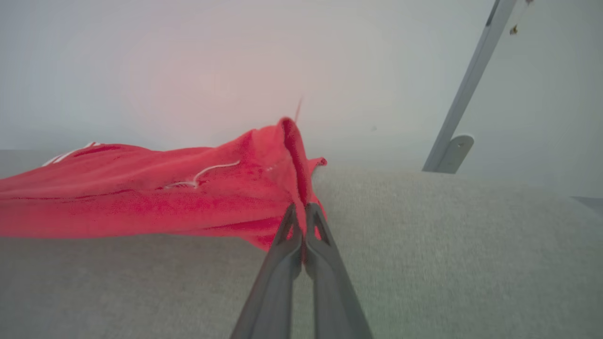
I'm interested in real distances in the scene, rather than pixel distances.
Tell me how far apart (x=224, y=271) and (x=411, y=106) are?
1.094ft

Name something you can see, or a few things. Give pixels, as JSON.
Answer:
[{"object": "bracket", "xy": [452, 150]}, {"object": "garment", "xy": [188, 197]}]

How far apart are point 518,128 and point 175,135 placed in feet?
2.040

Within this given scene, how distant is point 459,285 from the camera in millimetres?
196

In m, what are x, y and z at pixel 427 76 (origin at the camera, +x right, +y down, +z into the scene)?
(0.177, -0.130, 0.316)

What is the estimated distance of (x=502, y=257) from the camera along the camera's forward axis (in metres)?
0.212

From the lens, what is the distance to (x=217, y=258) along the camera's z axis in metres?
0.214

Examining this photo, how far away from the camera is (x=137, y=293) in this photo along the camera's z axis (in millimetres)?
196

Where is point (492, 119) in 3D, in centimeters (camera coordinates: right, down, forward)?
(33.9, -9.0, 40.0)

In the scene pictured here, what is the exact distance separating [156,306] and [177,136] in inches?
12.12

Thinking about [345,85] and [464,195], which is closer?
[464,195]

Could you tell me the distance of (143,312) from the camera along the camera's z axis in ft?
0.609

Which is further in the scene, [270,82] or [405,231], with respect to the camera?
[270,82]

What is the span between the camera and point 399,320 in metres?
0.179

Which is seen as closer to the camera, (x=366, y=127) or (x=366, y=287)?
(x=366, y=287)

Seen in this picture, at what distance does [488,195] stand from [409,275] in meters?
0.152

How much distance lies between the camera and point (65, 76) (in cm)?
36.1

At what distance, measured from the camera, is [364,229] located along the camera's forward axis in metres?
0.233
